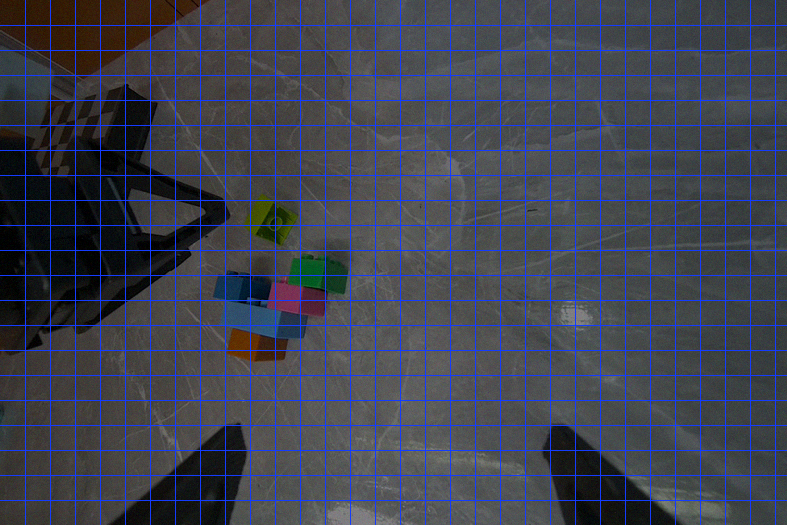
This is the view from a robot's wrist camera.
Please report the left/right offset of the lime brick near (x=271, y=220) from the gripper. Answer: 11.0 centimetres to the left
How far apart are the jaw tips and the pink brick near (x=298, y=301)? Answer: approximately 15.7 centimetres
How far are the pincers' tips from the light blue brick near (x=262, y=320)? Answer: approximately 17.9 centimetres
